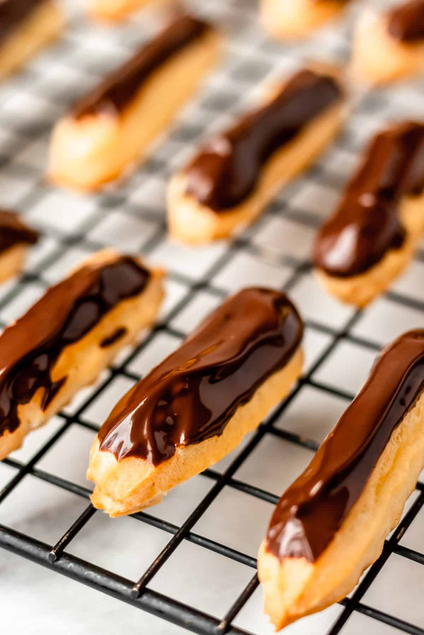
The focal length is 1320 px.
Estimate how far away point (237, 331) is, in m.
0.434
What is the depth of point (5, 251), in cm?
50.8
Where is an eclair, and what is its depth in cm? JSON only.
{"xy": [198, 402], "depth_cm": 41.1}
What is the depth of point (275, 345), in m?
0.436
